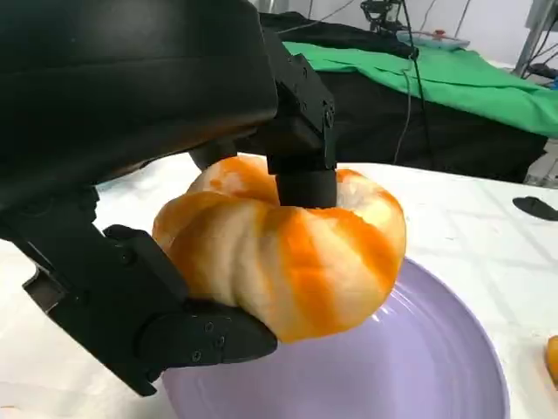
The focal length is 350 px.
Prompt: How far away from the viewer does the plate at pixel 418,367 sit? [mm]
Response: 213 mm.

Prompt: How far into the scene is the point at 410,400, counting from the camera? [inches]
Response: 7.7 in.

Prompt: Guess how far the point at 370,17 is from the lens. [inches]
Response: 40.7 in.

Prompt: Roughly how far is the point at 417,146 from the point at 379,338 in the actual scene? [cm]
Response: 55.7 cm.

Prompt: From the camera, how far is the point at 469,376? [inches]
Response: 7.9 in.

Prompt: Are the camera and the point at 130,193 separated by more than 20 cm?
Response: Yes.

